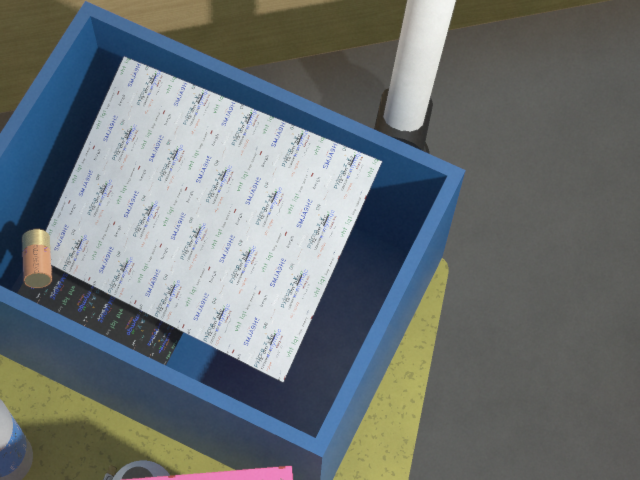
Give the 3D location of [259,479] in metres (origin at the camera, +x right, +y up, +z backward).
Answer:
(-0.047, -0.188, -1.152)

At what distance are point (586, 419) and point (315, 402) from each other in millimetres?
276

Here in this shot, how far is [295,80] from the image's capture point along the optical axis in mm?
1632

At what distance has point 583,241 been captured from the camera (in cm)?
156.6

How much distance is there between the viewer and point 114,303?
4.601 ft

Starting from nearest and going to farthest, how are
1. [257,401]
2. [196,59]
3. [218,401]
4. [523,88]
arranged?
1. [218,401]
2. [196,59]
3. [257,401]
4. [523,88]

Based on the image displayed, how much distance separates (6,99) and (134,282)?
0.723m

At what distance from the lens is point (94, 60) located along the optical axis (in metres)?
1.466

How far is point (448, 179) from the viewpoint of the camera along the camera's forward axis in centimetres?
134.6

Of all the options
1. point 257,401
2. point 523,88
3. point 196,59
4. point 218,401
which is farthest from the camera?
point 523,88

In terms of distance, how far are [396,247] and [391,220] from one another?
0.063 m

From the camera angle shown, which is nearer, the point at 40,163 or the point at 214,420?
the point at 214,420

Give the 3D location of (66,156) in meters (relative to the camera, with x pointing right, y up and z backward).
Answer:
(-0.261, 0.086, -1.511)

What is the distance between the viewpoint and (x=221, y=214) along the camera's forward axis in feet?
4.368

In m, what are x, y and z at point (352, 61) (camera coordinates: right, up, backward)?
(0.036, 0.200, -1.642)

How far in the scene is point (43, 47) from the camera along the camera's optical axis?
189.1 cm

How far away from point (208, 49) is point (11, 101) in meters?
0.279

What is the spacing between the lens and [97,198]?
1.391 m

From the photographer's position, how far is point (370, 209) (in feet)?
4.913

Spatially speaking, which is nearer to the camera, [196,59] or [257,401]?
[196,59]

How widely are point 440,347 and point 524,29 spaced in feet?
1.290

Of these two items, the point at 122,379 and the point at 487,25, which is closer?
the point at 122,379

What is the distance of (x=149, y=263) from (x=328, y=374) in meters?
0.249
